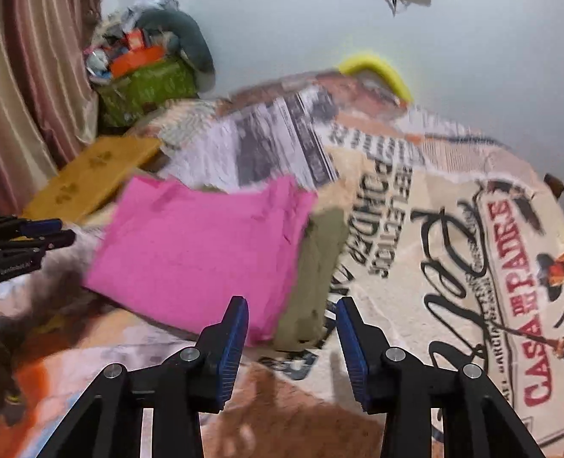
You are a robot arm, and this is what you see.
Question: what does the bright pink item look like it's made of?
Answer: It looks like soft fabric.

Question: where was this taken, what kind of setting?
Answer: It looks like a bedroom, with the camera over a bed.

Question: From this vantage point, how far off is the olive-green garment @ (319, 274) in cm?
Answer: 20.8

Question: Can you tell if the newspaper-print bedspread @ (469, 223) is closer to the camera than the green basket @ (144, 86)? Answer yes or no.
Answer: Yes.

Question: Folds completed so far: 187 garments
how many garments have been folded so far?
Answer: 187 garments have been folded so far.

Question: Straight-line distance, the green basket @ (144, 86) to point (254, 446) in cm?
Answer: 145.4

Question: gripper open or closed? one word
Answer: Open

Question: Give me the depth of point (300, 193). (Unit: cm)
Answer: 24.8

